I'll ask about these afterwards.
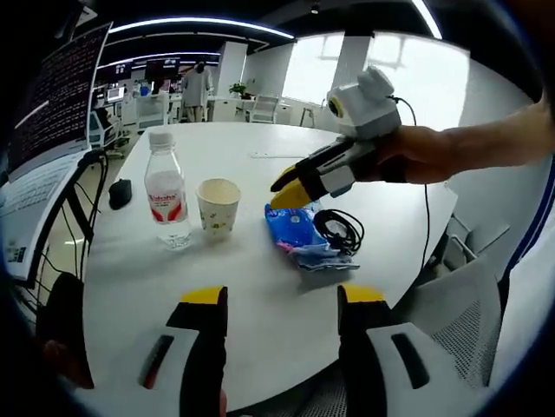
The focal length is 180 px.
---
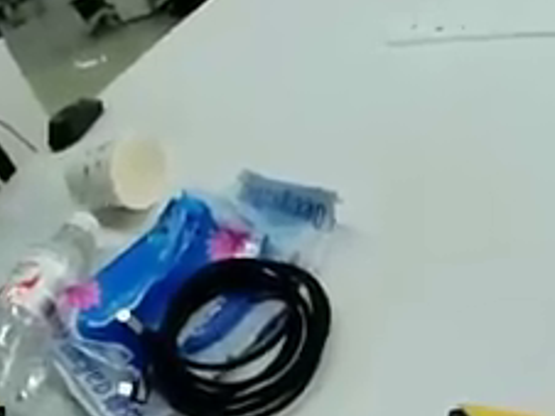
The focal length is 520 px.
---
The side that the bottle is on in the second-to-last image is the left.
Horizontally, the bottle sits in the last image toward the left.
